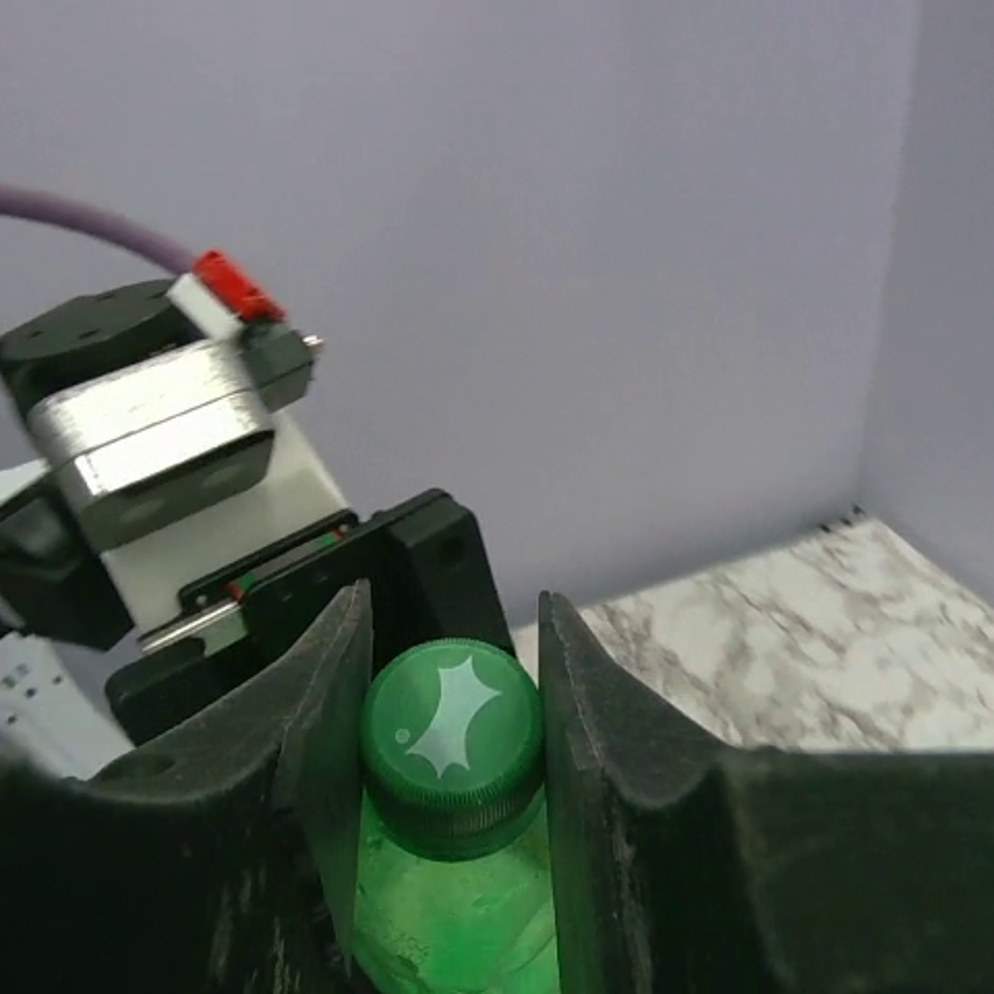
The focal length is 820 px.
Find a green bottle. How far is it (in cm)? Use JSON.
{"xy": [456, 912], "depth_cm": 13.8}
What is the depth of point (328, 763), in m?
0.085
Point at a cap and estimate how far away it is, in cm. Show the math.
Location: (452, 713)
Endpoints: (447, 640), (457, 857)
Span in the image = √((457 − 447)² + (857 − 640)²) = 217 px
Physical span ≈ 3.1 cm
Distance = focal length × physical span ÷ span in the image = 820 × 3.1 ÷ 217 = 11.7 cm
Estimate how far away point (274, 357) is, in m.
0.175
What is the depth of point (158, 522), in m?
0.172
